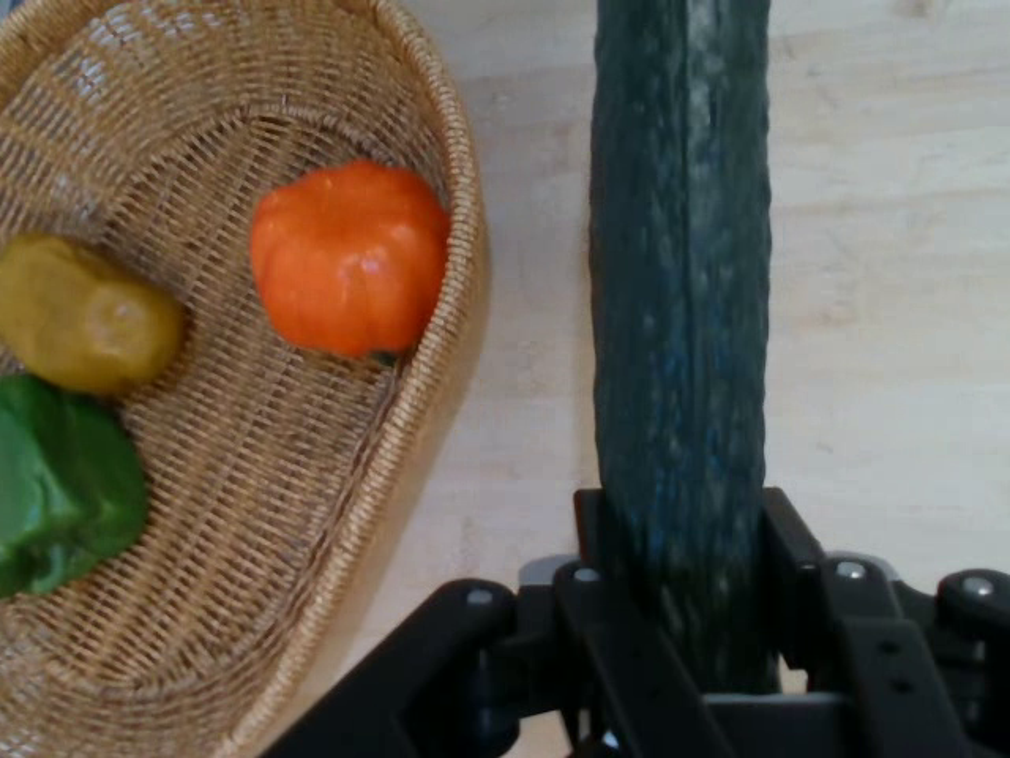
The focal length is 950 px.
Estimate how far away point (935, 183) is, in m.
0.36
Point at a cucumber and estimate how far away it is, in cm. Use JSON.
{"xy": [679, 188], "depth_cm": 15.4}
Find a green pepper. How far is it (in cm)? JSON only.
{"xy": [71, 472], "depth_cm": 38.0}
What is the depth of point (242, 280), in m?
0.43
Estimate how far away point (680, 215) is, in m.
0.15
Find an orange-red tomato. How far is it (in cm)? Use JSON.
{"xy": [349, 240], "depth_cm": 34.4}
